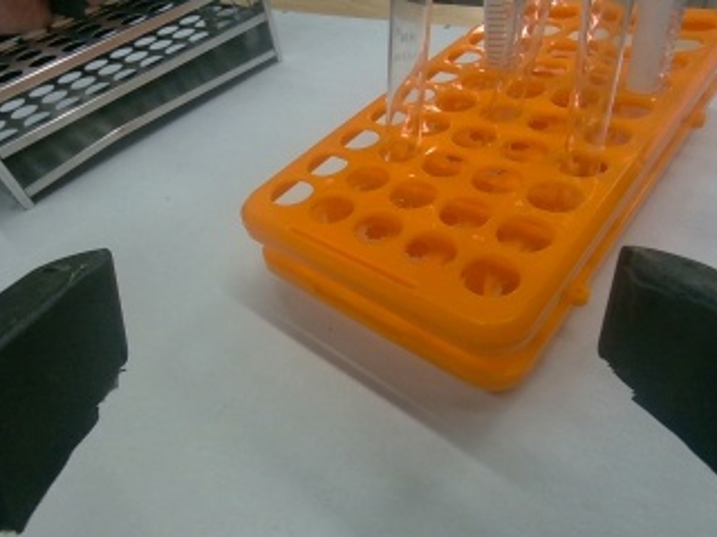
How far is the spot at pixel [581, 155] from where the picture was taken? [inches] That's 7.4 in.
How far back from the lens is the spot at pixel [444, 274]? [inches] Looks like 6.2 in.
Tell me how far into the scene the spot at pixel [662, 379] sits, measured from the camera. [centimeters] Its depth is about 7.8 cm.
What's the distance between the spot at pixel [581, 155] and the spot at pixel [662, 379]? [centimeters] It comes to 13.1 cm.
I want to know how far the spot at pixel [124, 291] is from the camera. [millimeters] The depth is 244 mm.
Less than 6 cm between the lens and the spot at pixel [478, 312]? No
